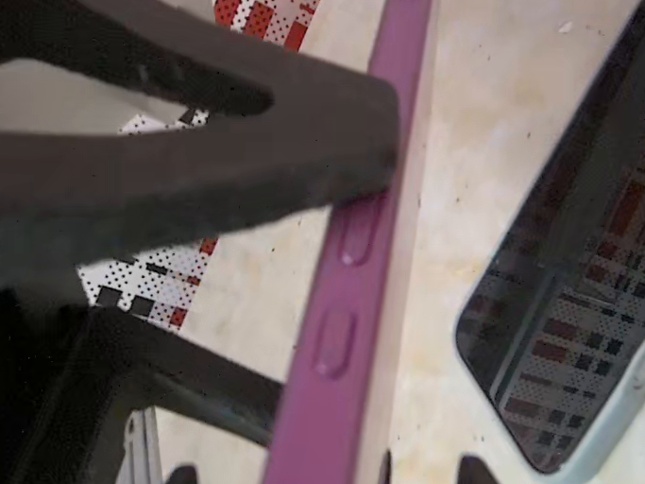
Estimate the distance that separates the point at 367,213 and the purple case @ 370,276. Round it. 1 cm.
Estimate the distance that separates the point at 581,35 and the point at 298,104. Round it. 21 cm.
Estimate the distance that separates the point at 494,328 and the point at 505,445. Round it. 4 cm.
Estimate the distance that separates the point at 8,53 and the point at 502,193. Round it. 21 cm.
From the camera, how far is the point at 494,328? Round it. 24 cm.
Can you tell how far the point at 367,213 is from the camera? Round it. 7 cm.
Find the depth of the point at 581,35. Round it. 25 cm.
